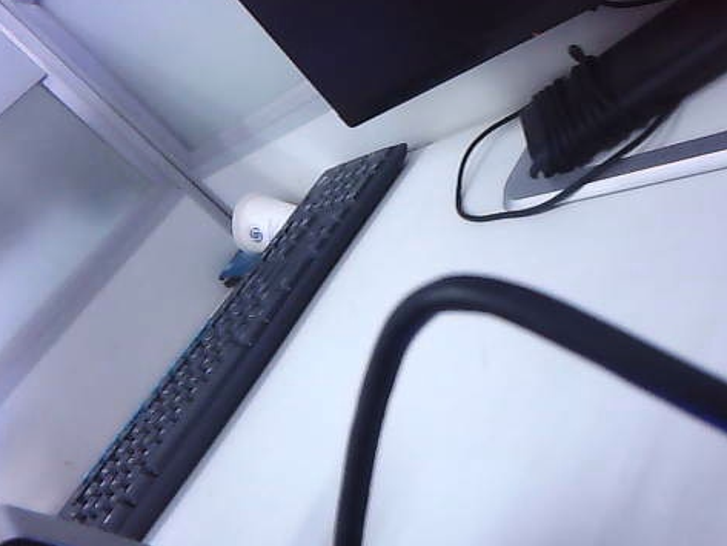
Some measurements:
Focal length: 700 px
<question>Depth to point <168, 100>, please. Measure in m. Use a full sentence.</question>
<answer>The depth of point <168, 100> is 0.883 meters.</answer>
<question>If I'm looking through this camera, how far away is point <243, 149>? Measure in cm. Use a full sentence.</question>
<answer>The range from the camera to point <243, 149> is 85.3 centimeters.</answer>
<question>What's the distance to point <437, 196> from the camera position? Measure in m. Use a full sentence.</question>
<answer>Looking through the camera, point <437, 196> is about 0.560 meters away.</answer>
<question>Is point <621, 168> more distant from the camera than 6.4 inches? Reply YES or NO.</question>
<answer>YES</answer>
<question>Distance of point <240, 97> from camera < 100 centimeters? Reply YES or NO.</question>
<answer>YES</answer>
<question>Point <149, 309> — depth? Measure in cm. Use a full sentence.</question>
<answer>The camera sees point <149, 309> at a depth of 90.0 centimeters.</answer>
